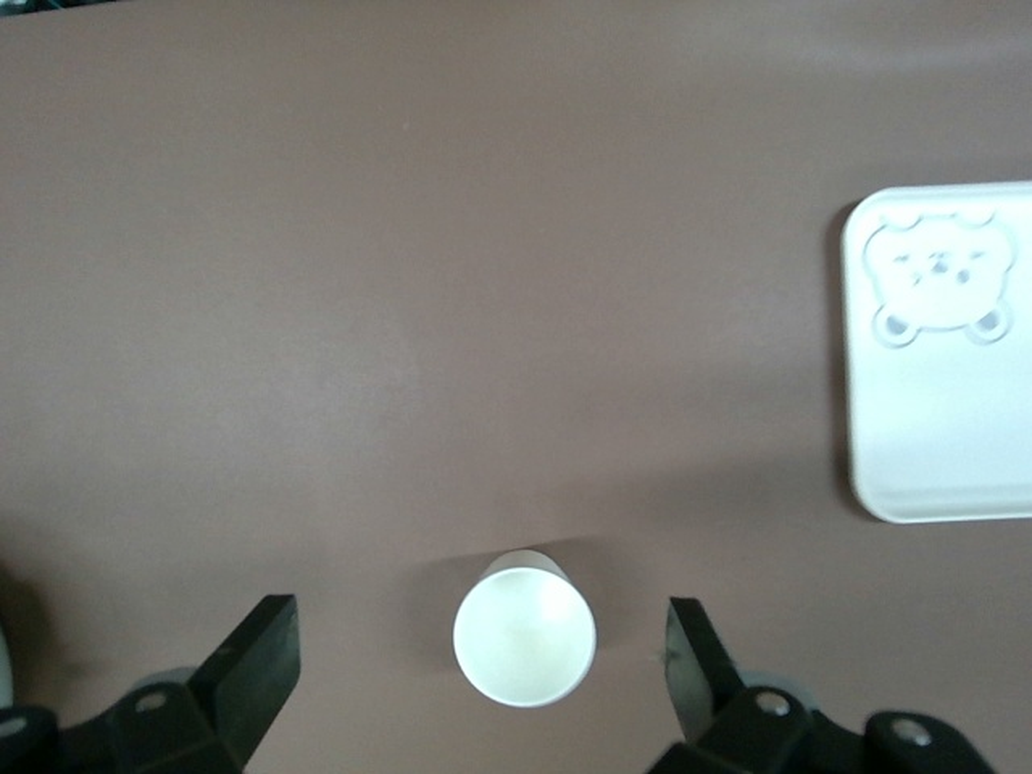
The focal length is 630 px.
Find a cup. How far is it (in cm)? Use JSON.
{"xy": [545, 660], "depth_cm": 34.4}
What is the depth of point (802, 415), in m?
0.423
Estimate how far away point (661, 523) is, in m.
0.425
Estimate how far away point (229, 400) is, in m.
0.426
